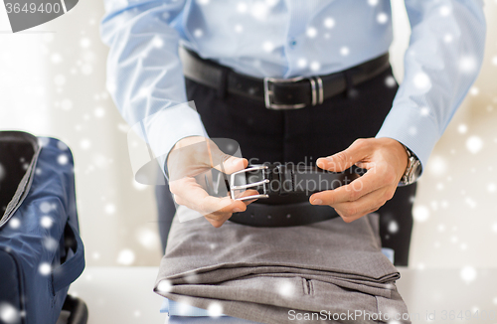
[INFO] camera-to-silver belt buckle at pixel x=314, y=92 distance: 88.0 cm
[INFO] the wristwatch depth: 78.4 cm
[INFO] the spot at pixel x=279, y=230-the black leather belt at pixel x=279, y=86 closer to camera: the spot at pixel x=279, y=230
[INFO] distance from camera to the shirt cuff at pixel x=172, y=130: 78.4 cm
